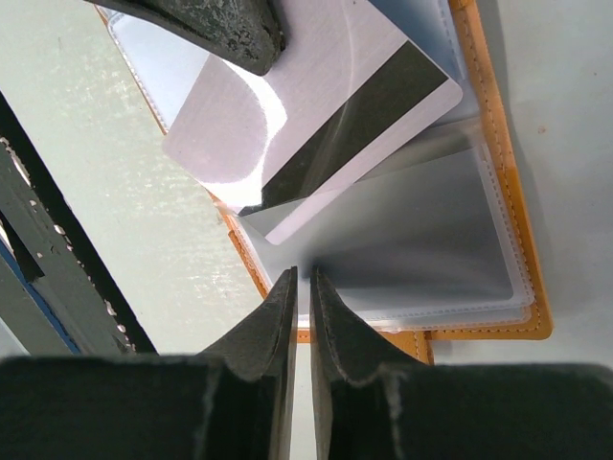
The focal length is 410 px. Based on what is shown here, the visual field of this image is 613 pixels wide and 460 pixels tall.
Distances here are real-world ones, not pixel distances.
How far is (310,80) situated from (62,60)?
10.7 centimetres

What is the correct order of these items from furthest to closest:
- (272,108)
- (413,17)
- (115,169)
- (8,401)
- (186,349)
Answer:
(186,349) > (115,169) > (272,108) > (413,17) > (8,401)

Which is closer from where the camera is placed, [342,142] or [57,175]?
[342,142]

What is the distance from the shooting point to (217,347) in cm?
8.1

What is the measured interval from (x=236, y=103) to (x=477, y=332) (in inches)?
4.22

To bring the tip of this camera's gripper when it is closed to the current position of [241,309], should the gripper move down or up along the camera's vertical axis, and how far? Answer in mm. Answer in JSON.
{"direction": "down", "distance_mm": 20}

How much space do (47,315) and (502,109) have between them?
0.914 ft

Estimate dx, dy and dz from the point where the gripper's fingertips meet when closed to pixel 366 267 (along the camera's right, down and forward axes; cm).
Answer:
(2.1, -0.4, -1.0)

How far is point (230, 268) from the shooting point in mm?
180

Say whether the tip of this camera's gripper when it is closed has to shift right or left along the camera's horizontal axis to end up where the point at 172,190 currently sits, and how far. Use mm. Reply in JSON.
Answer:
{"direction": "left", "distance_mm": 53}

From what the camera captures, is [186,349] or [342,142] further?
[186,349]

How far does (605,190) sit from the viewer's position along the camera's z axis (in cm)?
10.8

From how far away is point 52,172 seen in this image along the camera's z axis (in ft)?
0.631

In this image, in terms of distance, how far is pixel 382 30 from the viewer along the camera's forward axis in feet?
0.316

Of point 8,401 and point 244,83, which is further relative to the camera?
point 244,83

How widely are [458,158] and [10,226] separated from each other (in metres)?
0.237

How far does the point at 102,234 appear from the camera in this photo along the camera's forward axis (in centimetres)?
20.2

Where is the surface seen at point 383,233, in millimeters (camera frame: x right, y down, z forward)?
(24, 1, 130)

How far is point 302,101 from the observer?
0.113 meters

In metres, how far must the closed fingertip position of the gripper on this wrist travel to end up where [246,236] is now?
0.025

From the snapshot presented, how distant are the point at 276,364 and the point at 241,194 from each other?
0.263 feet

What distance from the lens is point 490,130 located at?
10.6 centimetres

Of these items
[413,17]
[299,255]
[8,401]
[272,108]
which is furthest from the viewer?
[299,255]

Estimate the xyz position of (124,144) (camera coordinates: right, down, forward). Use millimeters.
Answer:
(-73, -34, 165)

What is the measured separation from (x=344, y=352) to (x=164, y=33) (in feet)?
0.343

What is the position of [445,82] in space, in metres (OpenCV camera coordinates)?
(0.033, -0.035, 0.097)

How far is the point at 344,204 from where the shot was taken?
129 mm
